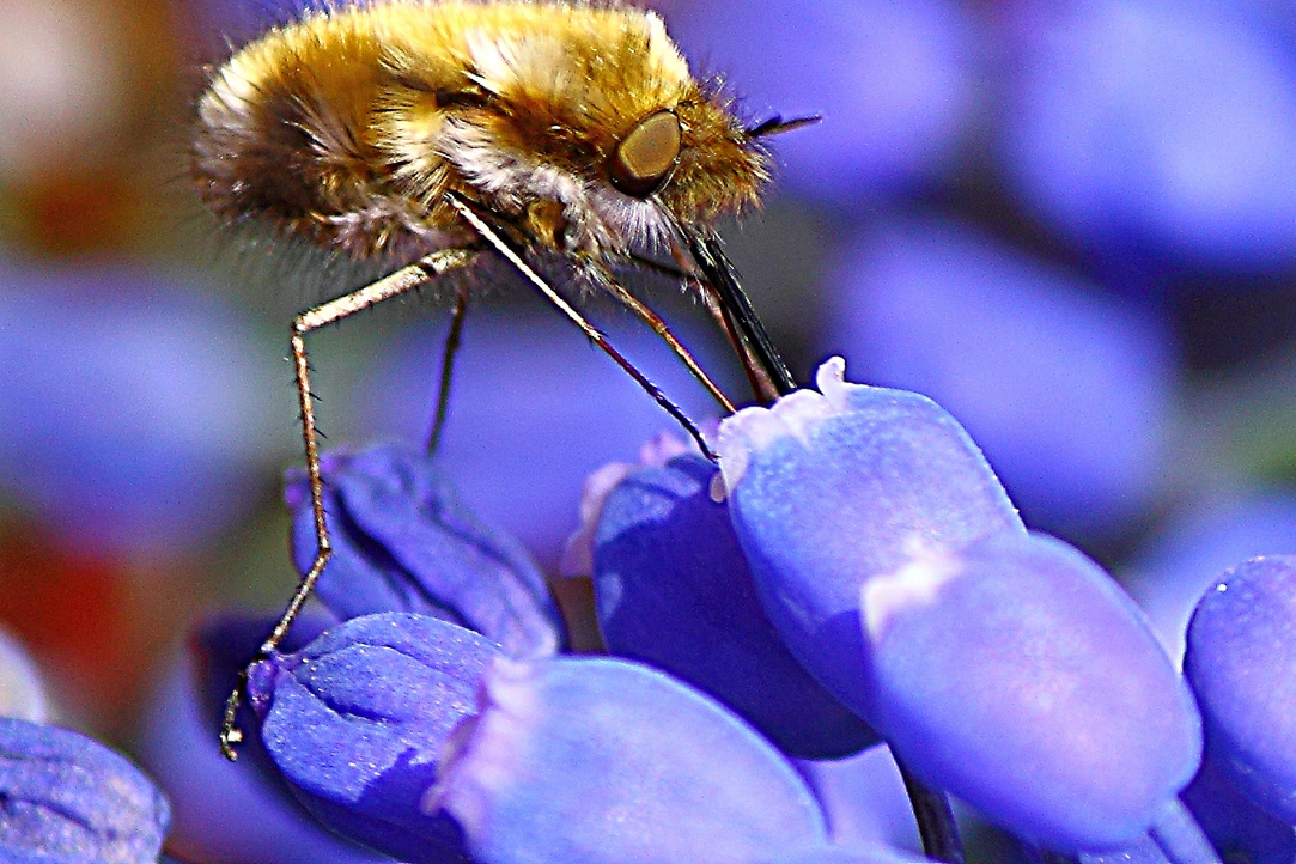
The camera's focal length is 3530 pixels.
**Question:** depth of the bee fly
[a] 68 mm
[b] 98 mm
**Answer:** a

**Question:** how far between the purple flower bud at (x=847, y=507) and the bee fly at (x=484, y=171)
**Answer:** 16 mm

